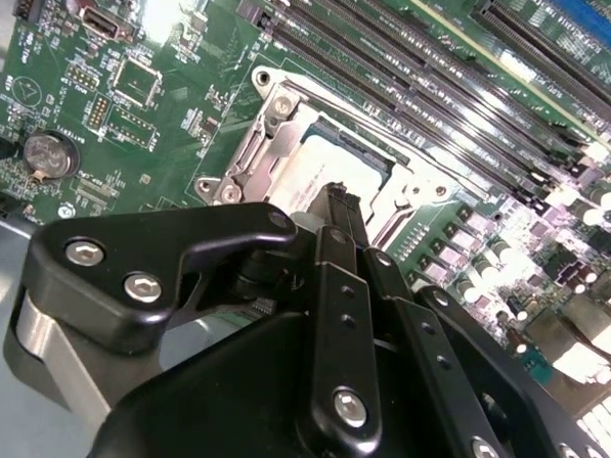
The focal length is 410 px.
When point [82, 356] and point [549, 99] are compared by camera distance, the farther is point [549, 99].
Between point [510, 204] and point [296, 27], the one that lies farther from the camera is point [510, 204].
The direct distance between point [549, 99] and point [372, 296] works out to 12.7 centimeters.
